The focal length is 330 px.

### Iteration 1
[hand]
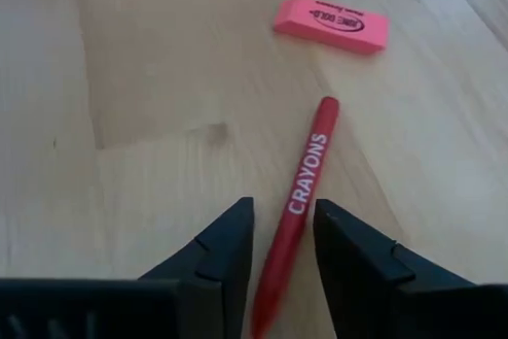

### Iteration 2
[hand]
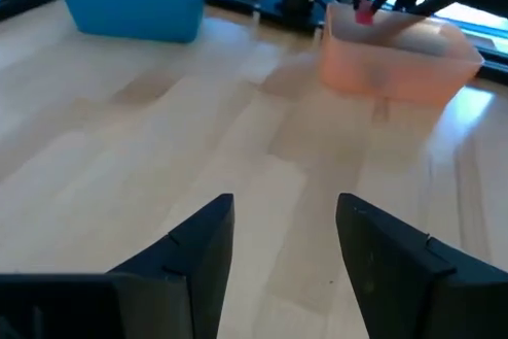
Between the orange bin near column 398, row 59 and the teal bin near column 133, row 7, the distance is 35.1 cm.
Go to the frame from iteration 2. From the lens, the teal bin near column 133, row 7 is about 44.9 cm away.
